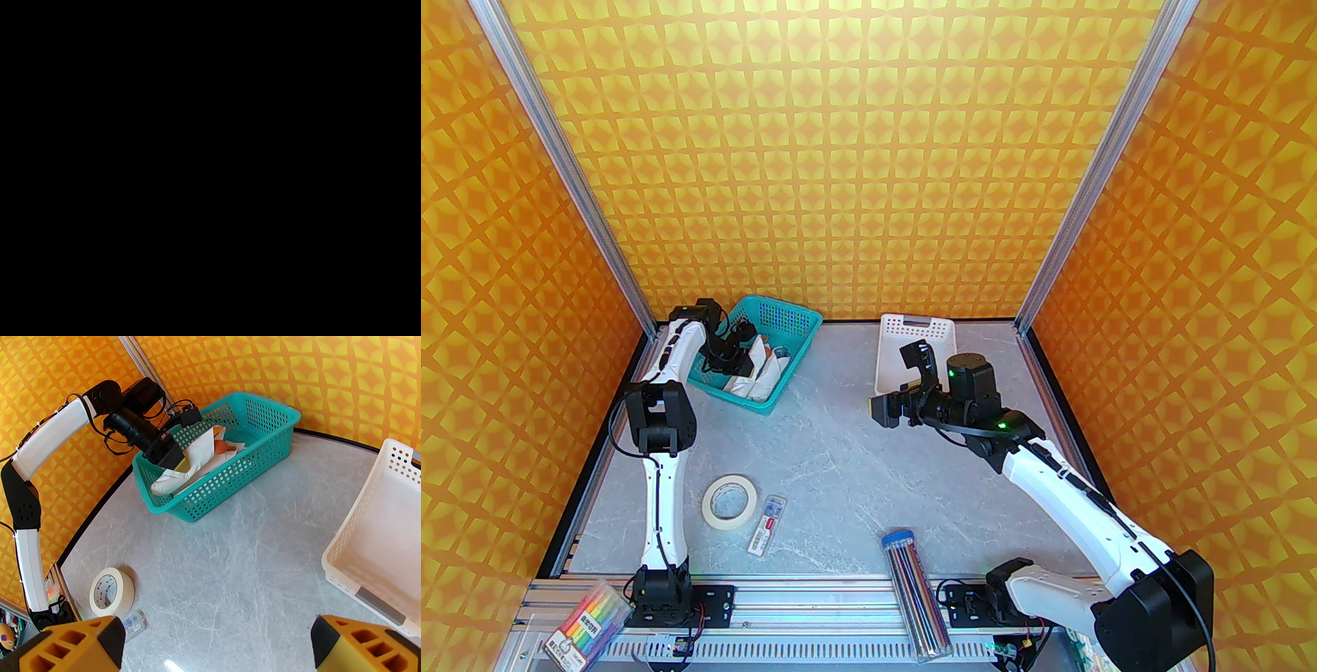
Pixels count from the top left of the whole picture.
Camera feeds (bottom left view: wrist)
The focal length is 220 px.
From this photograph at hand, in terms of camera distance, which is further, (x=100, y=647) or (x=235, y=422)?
(x=235, y=422)

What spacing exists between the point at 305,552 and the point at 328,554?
93mm

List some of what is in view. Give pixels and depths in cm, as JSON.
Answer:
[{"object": "reddish-brown spoon bowl", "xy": [221, 447], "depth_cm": 47.4}]

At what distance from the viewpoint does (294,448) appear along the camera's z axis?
474 mm

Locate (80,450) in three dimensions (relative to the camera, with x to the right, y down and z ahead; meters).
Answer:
(-0.439, -0.218, 0.601)

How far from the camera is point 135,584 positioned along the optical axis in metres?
0.433

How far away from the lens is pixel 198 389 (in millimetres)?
620

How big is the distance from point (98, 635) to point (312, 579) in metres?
0.313

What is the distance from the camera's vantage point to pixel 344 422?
405 mm

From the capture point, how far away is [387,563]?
0.845 ft

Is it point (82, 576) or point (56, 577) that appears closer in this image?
point (82, 576)

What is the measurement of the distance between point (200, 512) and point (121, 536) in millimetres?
243

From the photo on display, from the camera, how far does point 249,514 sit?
16.63 inches

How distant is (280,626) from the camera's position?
0.287 metres

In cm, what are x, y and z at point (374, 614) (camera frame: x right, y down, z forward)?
(23.5, 14.3, 22.9)

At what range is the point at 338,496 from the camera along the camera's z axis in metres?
0.364

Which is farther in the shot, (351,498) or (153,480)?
(153,480)

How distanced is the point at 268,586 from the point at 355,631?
273 millimetres
